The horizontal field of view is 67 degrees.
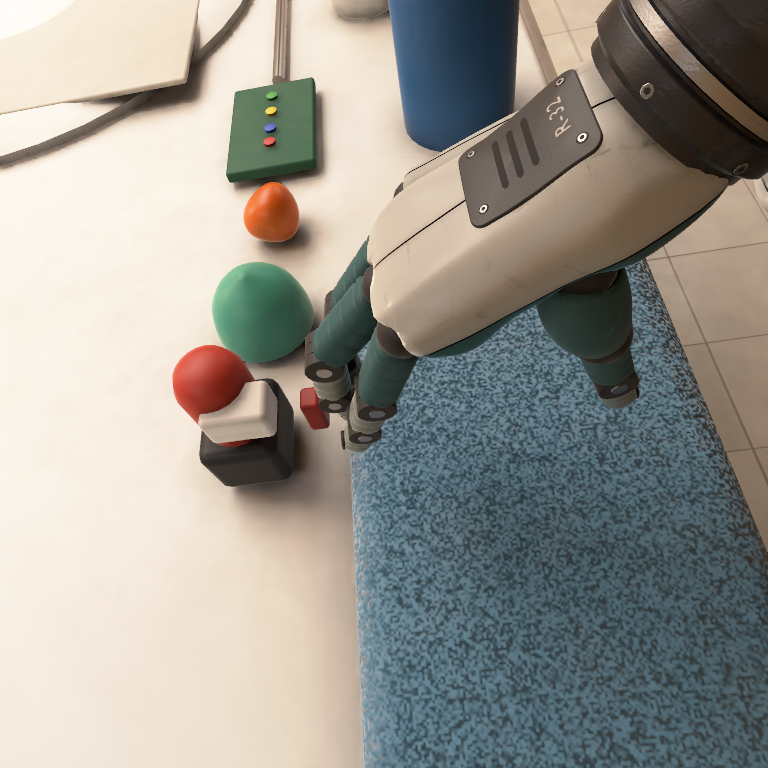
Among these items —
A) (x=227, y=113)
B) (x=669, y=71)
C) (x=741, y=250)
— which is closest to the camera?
(x=669, y=71)

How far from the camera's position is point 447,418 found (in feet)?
1.146

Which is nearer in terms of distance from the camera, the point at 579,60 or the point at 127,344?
the point at 127,344

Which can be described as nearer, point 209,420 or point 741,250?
point 209,420

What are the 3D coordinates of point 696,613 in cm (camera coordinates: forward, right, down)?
(27.7, 14.9, 10.9)

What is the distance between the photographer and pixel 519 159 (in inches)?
6.32

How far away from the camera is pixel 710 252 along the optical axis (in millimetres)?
1638

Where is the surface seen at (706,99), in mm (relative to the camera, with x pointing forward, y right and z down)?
(129, 72, -63)

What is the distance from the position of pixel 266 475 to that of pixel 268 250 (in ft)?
0.764

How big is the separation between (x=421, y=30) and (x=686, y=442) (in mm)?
377

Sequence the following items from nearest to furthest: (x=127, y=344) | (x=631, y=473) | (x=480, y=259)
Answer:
(x=480, y=259), (x=631, y=473), (x=127, y=344)

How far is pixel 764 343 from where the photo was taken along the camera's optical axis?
1471 millimetres

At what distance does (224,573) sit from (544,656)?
210mm

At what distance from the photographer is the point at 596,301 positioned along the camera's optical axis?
168 millimetres

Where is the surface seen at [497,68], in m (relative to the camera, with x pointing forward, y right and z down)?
(0.501, 0.098, -0.272)

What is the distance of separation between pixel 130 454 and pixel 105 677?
0.501 feet

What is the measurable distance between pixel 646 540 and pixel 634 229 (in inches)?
7.98

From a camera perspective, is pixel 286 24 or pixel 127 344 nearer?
pixel 127 344

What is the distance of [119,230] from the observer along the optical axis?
57.5 centimetres

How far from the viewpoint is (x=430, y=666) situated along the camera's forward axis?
0.282m

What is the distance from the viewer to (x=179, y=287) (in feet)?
1.715

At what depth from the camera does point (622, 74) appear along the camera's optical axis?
13.6 centimetres

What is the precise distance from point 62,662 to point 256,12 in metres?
0.767
